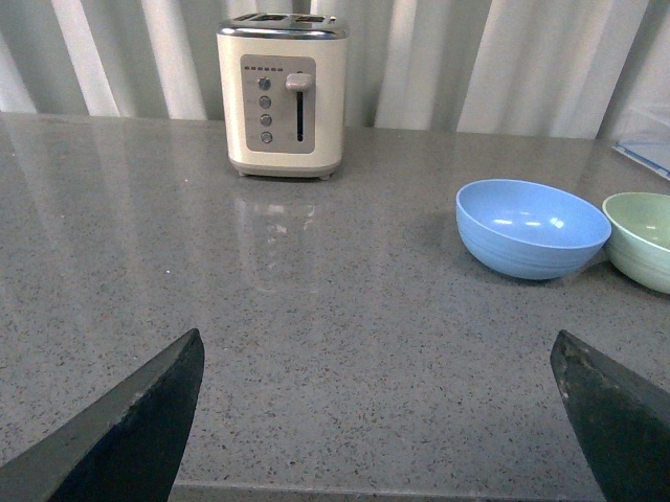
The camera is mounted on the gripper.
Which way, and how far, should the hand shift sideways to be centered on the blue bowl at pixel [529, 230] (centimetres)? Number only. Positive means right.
+19.3
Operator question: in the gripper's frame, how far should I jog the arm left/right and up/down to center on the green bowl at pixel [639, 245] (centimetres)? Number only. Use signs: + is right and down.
[+24.9, +9.7]
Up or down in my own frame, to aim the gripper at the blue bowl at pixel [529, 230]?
down
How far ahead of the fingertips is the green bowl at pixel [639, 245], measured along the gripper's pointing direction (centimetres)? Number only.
23.0
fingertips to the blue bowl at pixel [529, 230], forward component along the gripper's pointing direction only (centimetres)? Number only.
30.9
